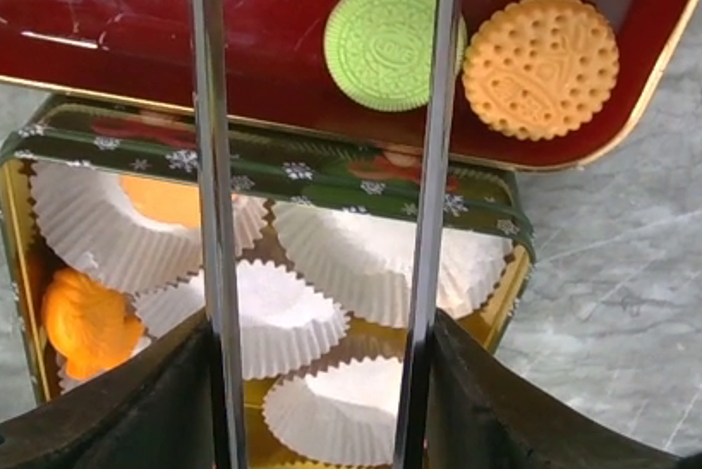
- quick check: the green-walled tin near 282,165 to the left of gripper?
a: Yes
b: No
- a
- Please determine whether the tan cookie near 541,66 is within 20 cm of the gripper's fingertips in straight-line distance.
a: No
b: Yes
- b
- hand left of the green cookie near 388,42?
a: Yes
b: No
- a
- The tan cookie near 541,66 won't move. To reach it, does the green-walled tin near 282,165 go up or down in the image?
a: down
b: up
- b
- In the image, is the green-walled tin near 282,165 up or down from the green cookie near 388,42?
a: up
b: down
- b
